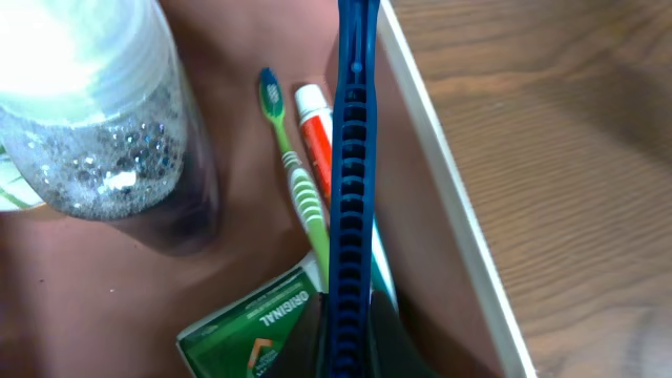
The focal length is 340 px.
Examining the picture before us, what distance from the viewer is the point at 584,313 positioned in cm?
22.2

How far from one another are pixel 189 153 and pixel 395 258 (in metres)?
0.123

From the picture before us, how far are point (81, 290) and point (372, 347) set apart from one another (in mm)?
165

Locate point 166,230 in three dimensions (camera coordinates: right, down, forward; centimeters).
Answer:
(-7.0, 1.7, 13.9)

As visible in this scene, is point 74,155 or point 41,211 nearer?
point 74,155

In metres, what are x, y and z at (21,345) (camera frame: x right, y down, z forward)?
(-0.143, 0.070, 0.152)

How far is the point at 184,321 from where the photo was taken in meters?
0.169

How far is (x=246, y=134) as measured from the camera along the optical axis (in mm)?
205

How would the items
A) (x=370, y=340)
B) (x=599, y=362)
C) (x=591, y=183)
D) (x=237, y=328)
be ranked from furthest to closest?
(x=591, y=183)
(x=599, y=362)
(x=237, y=328)
(x=370, y=340)

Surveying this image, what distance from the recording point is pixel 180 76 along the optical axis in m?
0.103

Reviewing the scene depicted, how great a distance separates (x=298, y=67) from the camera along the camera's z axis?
215 mm

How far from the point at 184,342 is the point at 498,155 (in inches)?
8.83

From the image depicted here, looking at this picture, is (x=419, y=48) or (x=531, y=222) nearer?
(x=531, y=222)

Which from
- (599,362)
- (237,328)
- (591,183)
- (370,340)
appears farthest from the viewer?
(591,183)

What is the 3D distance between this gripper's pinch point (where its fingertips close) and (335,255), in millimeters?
25

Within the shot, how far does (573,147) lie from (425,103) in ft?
0.649

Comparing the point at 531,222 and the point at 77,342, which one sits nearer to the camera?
the point at 77,342

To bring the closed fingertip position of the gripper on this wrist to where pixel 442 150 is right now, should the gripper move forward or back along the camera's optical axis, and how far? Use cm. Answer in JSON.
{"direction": "forward", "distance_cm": 3.1}

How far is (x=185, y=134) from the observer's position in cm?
10.1

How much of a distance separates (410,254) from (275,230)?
0.247 ft

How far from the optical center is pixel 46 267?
163 millimetres

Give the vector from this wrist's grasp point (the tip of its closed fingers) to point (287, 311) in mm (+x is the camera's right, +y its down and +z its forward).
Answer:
(-23, 22, 60)

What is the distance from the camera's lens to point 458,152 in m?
0.237

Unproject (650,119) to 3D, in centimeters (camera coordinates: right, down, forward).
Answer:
(26.9, -6.1, 29.1)

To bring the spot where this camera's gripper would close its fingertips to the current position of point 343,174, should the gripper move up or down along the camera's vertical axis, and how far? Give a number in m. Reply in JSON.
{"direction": "up", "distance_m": 0.037}

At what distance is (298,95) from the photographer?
0.208 m
